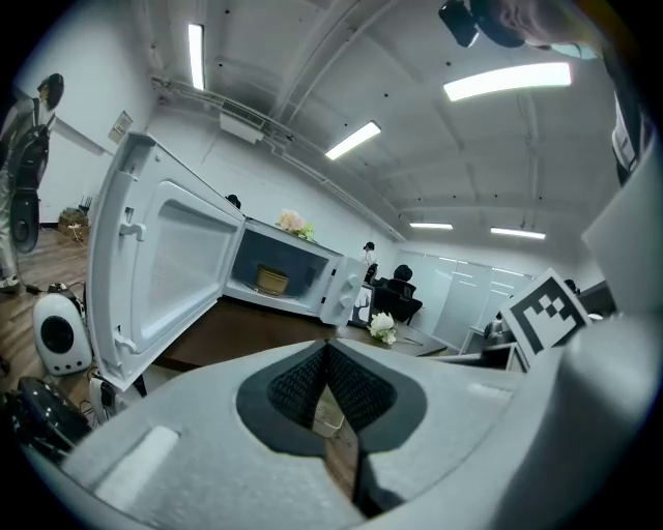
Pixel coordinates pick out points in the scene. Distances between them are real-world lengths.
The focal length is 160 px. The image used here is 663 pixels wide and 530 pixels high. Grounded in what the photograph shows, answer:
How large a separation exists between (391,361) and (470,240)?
562.1cm

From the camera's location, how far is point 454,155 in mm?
2340

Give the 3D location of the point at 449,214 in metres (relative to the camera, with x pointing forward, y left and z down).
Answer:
(3.996, -3.607, -1.483)

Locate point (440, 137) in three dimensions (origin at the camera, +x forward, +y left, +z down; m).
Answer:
(2.121, -2.094, -2.409)

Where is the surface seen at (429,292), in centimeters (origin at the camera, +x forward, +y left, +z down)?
(429.9, -302.7, 89.7)

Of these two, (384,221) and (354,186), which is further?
(384,221)

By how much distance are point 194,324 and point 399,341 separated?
716 millimetres

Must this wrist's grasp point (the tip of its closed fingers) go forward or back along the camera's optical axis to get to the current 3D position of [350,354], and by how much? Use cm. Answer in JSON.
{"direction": "back", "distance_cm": 2.6}

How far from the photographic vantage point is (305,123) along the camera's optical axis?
9.186 ft

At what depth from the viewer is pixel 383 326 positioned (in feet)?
1.861

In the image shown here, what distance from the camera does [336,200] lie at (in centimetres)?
421.8

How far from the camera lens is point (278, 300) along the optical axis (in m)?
0.480

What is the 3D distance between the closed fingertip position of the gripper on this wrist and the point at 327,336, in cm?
38.7

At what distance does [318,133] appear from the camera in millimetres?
3008

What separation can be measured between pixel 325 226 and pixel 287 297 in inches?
150.26

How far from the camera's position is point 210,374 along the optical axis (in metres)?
0.054

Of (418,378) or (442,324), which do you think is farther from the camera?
(442,324)

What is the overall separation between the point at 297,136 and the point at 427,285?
17.152ft

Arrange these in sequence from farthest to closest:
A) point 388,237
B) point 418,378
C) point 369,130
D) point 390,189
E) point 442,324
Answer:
point 388,237 > point 390,189 > point 442,324 > point 369,130 > point 418,378

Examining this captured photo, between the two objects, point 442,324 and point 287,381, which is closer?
point 287,381

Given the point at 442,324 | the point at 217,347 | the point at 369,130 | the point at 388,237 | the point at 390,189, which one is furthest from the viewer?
the point at 388,237

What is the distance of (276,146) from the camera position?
2.894m

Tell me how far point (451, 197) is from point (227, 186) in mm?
5640

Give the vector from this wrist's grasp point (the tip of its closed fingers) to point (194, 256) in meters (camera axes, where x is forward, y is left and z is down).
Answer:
(0.098, 0.230, -0.065)

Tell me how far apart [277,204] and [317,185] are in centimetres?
119.6

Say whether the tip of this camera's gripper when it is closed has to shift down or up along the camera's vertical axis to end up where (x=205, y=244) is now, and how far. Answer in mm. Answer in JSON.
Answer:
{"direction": "up", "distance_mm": 87}

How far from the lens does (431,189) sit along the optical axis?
364.9 cm
